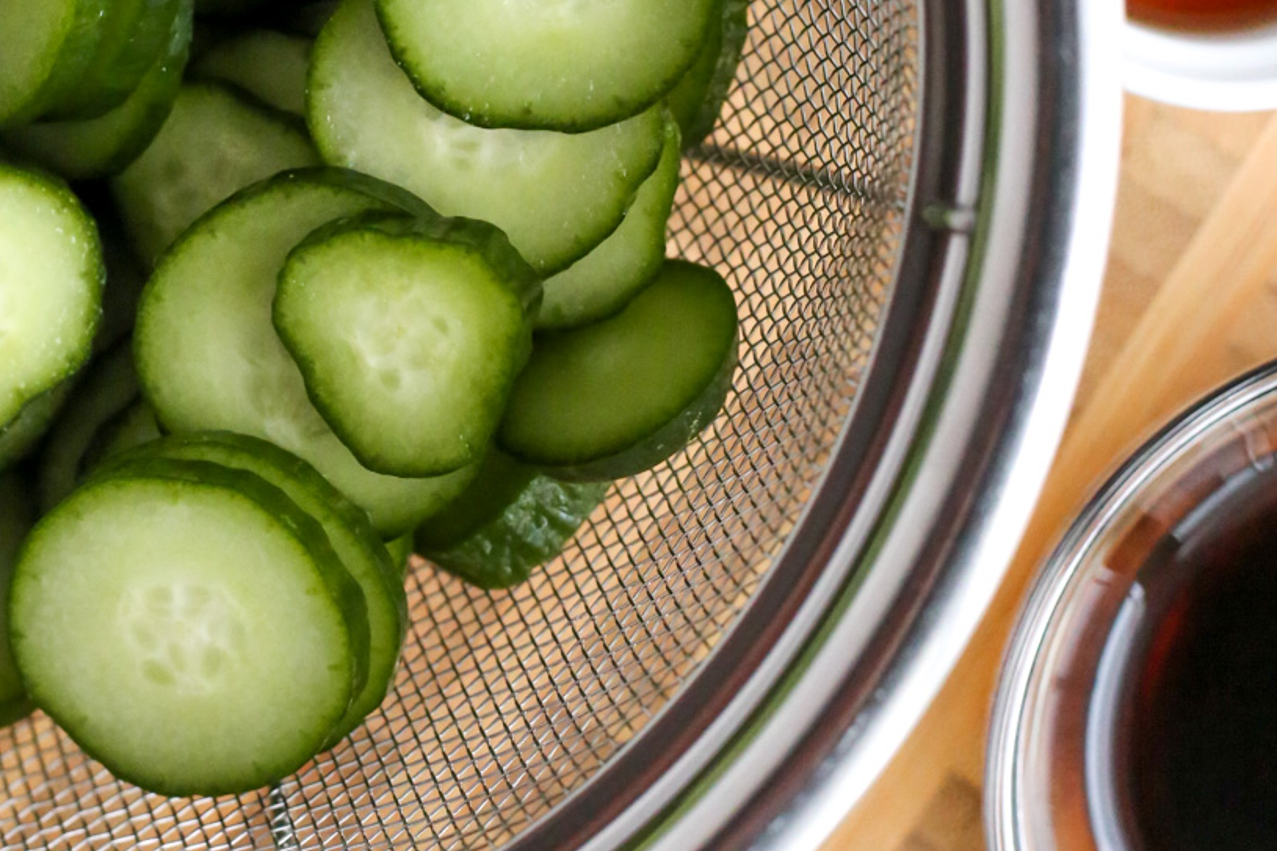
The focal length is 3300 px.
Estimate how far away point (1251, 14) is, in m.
0.364
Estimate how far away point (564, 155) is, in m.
0.315
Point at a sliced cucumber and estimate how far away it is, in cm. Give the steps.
Pixel: (242, 342)
Edges: (204, 215), (383, 533)
Size in the image = √((383 − 204)² + (533 − 215)²) = 365 px
Physical size ≈ 3.4 cm
Depth = focal length × physical size ÷ size in the image = 3300 × 3.4 ÷ 365 = 30.7 cm
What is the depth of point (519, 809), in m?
0.319
